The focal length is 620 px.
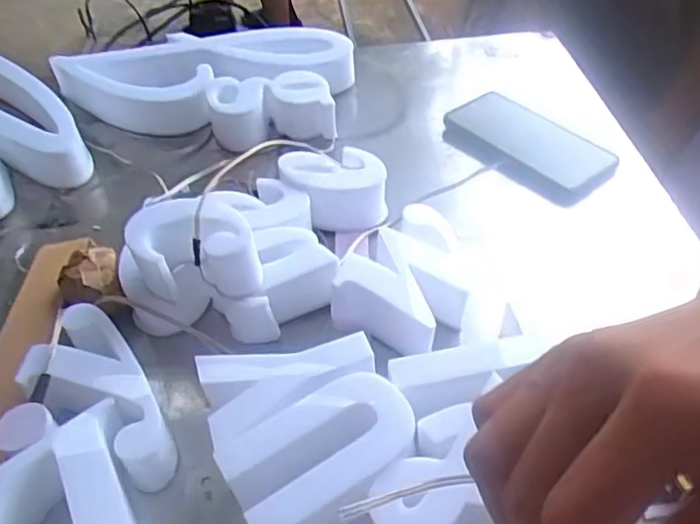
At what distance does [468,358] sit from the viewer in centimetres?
39.1

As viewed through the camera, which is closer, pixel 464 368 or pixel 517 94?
pixel 464 368

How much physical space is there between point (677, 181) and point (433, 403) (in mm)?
1060

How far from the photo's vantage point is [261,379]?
386 mm

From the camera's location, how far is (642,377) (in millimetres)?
159

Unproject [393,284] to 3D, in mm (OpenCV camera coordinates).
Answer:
(30, 16, 434)

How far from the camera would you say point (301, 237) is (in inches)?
18.29

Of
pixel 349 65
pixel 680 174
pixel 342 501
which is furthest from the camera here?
pixel 680 174

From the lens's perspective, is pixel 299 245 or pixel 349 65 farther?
pixel 349 65

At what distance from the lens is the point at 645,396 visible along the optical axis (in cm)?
15.8

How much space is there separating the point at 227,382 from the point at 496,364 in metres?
0.17

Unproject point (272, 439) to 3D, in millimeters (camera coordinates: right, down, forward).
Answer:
(-44, 102, 359)

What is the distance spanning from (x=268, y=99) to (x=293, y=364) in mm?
335

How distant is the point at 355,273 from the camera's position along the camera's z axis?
436mm

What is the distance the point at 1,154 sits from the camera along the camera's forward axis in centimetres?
64.5

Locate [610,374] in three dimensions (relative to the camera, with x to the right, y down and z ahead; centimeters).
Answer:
(7.0, 3.0, 16.9)

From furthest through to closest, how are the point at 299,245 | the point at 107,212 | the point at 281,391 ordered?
the point at 107,212 > the point at 299,245 > the point at 281,391

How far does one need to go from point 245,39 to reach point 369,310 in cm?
42.8

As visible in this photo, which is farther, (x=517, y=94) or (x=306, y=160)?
(x=517, y=94)

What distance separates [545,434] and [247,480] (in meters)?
0.22

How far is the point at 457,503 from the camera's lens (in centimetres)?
33.0

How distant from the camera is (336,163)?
532 millimetres

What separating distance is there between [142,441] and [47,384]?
3.32 inches
